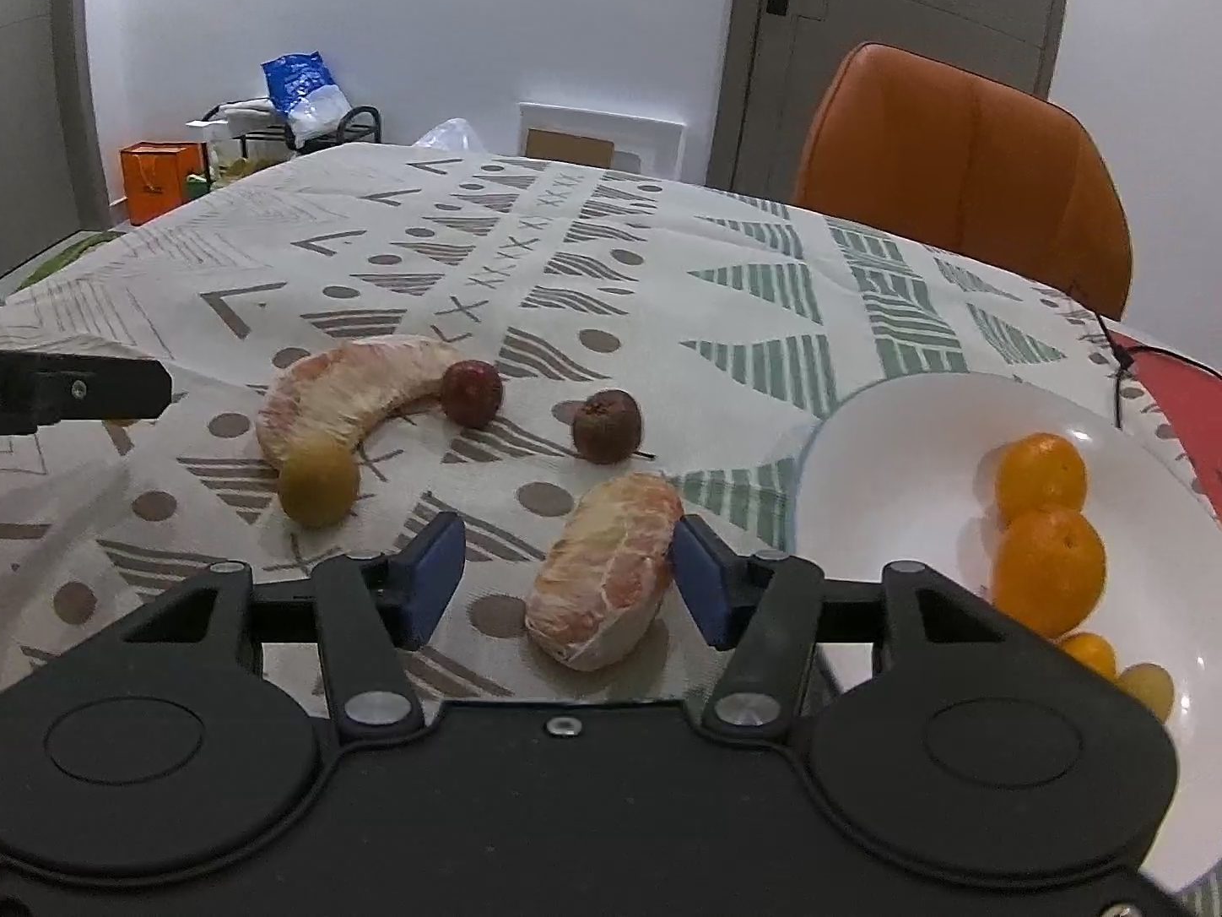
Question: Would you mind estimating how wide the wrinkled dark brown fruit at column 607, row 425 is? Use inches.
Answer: 1.0 inches

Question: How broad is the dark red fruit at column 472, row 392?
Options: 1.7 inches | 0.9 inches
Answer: 0.9 inches

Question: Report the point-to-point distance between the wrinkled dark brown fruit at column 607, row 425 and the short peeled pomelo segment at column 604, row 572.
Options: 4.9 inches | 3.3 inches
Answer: 3.3 inches

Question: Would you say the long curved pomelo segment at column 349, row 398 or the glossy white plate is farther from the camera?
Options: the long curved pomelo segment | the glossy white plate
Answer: the long curved pomelo segment

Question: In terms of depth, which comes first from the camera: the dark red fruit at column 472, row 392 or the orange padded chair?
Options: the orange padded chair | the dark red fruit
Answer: the dark red fruit

